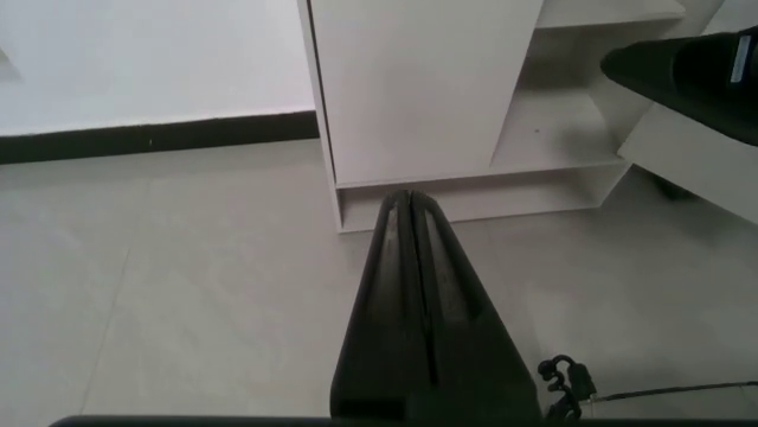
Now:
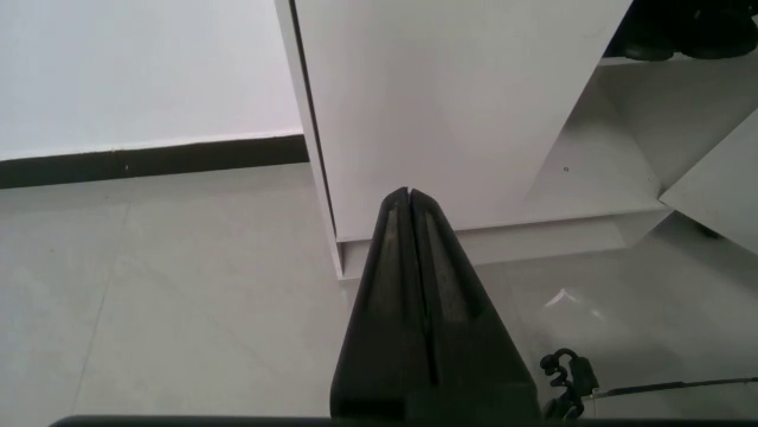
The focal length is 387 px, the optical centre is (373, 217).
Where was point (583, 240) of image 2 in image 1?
[556, 197]
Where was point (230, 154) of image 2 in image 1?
[242, 129]
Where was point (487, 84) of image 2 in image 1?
[453, 34]
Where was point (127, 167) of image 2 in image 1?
[150, 142]
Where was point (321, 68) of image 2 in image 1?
[324, 18]
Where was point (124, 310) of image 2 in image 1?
[151, 259]
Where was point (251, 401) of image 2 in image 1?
[264, 331]
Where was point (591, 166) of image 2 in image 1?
[557, 126]
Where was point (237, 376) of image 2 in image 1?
[251, 311]
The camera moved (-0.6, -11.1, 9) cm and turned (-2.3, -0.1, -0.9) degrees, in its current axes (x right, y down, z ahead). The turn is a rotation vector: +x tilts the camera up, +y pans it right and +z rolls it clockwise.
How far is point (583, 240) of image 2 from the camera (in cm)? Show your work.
Match in image 1: (556, 197)
Lens distortion: small
With the camera's turn undone = (556, 197) rotated by (2.3, 0.1, 0.9) degrees = (558, 184)
Disparity in y = 184 - 240 = -56 px
Pixels from centre = 184 - 217 = -33 px
Depth = (focal length · move down - pixels from centre · move ahead) / disparity = (387 · (-11.1) - (-33) · 9) / (-56) = (-4295.7 - (-297)) / (-56) = -3998.7 / (-56) = 71.4 cm
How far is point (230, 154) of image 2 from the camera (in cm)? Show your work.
Match in image 1: (242, 129)
Lens distortion: small
With the camera's turn undone = (242, 129) rotated by (2.3, 0.1, 0.9) degrees = (243, 110)
Disparity in y = 110 - 154 = -44 px
Pixels from centre = 110 - 217 = -107 px
Depth = (focal length · move down - pixels from centre · move ahead) / disparity = (387 · (-11.1) - (-107) · 9) / (-44) = (-4295.7 - (-963)) / (-44) = -3332.7 / (-44) = 75.7 cm
